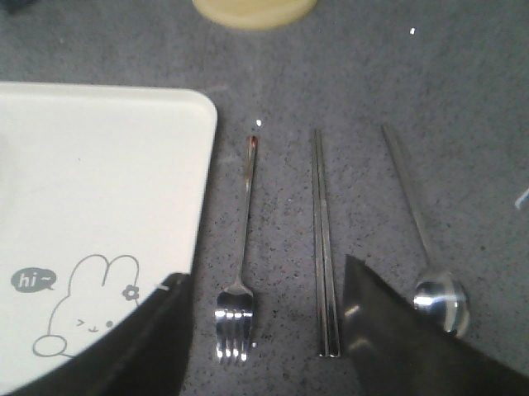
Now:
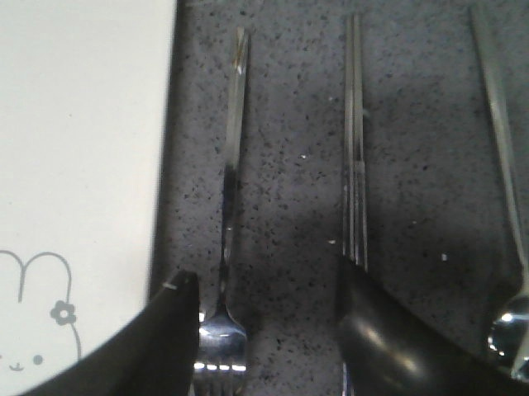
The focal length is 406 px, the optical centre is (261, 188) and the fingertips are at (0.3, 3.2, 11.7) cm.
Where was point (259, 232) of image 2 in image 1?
[262, 243]
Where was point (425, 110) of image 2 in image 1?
[361, 175]
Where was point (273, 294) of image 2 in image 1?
[270, 281]
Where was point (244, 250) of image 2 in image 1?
[252, 254]
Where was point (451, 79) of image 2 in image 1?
[375, 159]
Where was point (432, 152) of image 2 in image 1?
[367, 197]
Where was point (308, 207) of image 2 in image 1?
[293, 228]
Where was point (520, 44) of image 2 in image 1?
[413, 141]
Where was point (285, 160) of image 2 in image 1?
[278, 202]
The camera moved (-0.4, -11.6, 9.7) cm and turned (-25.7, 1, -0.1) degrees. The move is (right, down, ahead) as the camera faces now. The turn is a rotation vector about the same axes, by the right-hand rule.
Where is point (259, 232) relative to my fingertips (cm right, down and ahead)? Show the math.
In image 1: (262, 243)
Lens distortion: small
Corrected for the turn = (262, 243) rotated by (25.7, -1, 0.1) degrees = (255, 56)
Shift in y = 56 - 232 = -176 px
Pixels from centre = 56 - 188 = -132 px
Depth = (focal length × move down - pixels from centre × move ahead) / shift = (406 × (-11.6) - (-132) × 9.7) / (-176) = (-4709.6 - (-1280.4)) / (-176) = -3429.2 / (-176) = 19.5 cm
Right of the camera = (x - centre x) × depth / focal length = (259 - 261) × 19.5 / 406 = -0.1 cm
Down from the camera = (y - centre y) × depth / focal length = (232 - 188) × 19.5 / 406 = 2.1 cm
Offset = (right, down, depth) - fingertips = (-0.1, 2.1, 19.5) - (0.3, 3.2, 11.7) = (-0.4, -1.1, 7.8) cm
Between the fingers? no
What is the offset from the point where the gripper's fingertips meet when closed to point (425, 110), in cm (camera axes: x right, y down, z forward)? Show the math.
In image 1: (361, 175)
Lens distortion: small
Corrected for the turn = (361, 175) rotated by (25.7, -1, 0.1) degrees = (366, -23)
Shift in y = -23 - 110 = -133 px
Pixels from centre = -23 - 188 = -211 px
Depth = (focal length × move down - pixels from centre × move ahead) / shift = (406 × (-11.6) - (-211) × 9.7) / (-133) = (-4709.6 - (-2046.7)) / (-133) = -2662.9 / (-133) = 20.0 cm
Right of the camera = (x - centre x) × depth / focal length = (425 - 261) × 20.0 / 406 = 8.1 cm
Down from the camera = (y - centre y) × depth / focal length = (110 - 188) × 20.0 / 406 = -3.8 cm
Offset = (right, down, depth) - fingertips = (8.1, -3.8, 20.0) - (0.3, 3.2, 11.7) = (7.8, -7.0, 8.3) cm
Between the fingers? no
